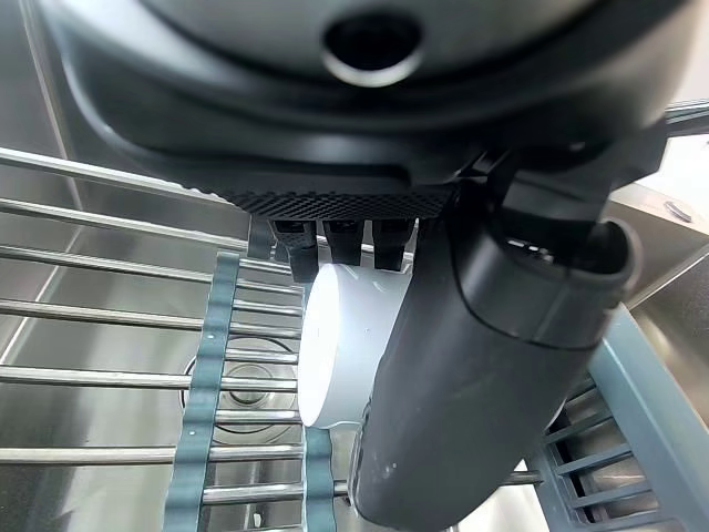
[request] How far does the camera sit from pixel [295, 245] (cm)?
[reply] About 13.0 cm
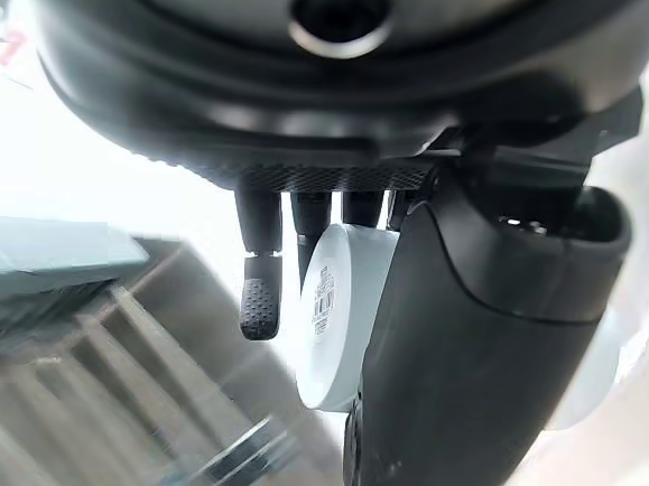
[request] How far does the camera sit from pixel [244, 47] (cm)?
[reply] About 5.0 cm
